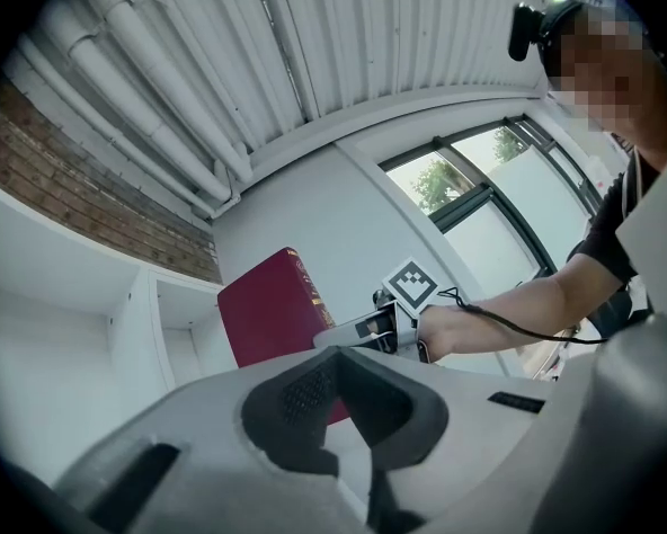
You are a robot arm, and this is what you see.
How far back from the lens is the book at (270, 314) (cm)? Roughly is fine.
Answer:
about 25 centimeters
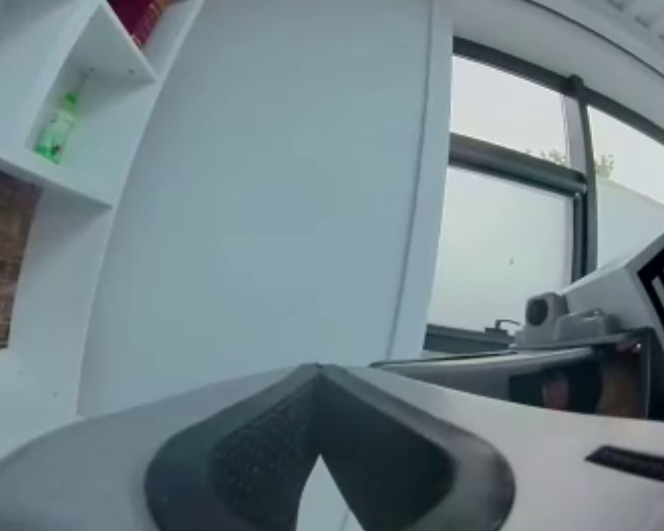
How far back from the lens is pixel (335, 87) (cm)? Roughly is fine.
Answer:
about 96 centimeters
